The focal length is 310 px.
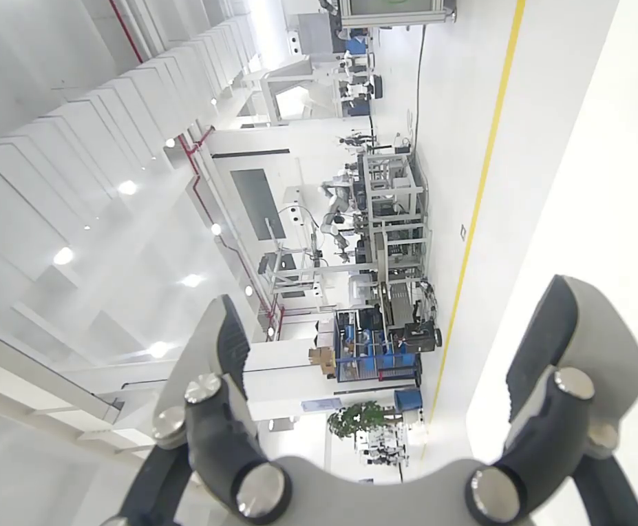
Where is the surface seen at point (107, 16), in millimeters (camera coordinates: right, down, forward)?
(-2582, -3109, 4670)

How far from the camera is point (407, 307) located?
4.604 meters

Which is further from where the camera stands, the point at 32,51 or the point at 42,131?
the point at 32,51

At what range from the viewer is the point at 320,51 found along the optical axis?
5925mm

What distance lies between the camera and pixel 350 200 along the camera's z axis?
4429mm

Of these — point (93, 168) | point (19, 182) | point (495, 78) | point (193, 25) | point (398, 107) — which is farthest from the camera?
point (193, 25)

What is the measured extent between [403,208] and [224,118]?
4.561m

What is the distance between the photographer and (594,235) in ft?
0.814

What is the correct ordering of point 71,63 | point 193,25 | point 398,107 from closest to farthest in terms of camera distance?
point 71,63 → point 398,107 → point 193,25

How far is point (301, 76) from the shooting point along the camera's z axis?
608.1 centimetres

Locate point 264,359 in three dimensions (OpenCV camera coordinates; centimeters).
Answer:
(-107.6, 209.8, 686.7)

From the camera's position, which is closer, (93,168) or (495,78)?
(495,78)

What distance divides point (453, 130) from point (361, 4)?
1216 millimetres

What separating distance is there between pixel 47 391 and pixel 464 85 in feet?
18.625

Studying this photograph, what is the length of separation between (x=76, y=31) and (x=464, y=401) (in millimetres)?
6157

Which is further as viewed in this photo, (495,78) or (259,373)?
(259,373)

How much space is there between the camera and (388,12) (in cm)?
247.6

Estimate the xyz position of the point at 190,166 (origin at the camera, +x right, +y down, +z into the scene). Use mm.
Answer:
(-2139, -1679, 6043)

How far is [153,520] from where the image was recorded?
2.81 inches

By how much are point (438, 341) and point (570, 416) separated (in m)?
4.300

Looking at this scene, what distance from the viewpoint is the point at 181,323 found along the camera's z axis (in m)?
6.175

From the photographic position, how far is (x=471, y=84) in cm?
215.5

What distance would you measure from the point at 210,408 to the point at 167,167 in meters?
6.326
